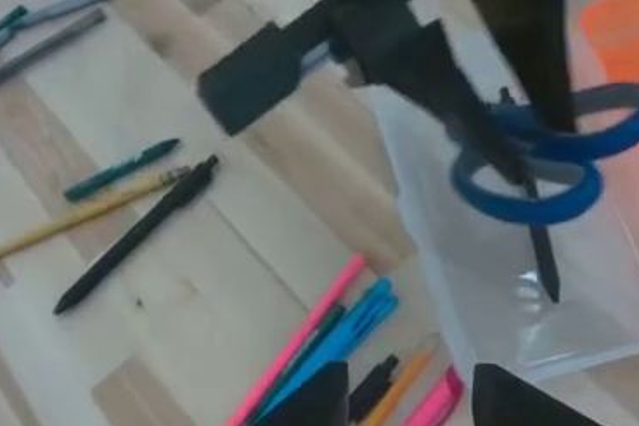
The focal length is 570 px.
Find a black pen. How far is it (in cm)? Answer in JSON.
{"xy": [196, 180], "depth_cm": 37.5}
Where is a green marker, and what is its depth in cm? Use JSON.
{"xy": [101, 180], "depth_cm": 38.8}
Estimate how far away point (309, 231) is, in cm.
35.8
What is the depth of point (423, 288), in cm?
33.5
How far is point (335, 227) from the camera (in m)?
0.357
